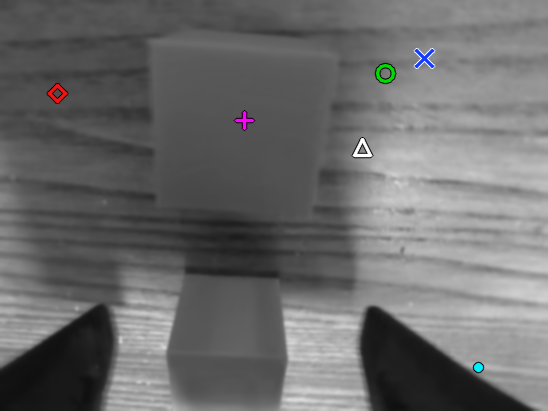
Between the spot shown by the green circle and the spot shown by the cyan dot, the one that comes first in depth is the spot shown by the green circle.
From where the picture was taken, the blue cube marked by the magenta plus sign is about 5.4 cm away.
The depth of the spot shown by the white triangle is 8.7 cm.
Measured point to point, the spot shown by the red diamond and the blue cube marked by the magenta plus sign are 5.0 cm apart.
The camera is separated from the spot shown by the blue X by 7.9 cm.
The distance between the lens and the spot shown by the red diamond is 7.7 cm.
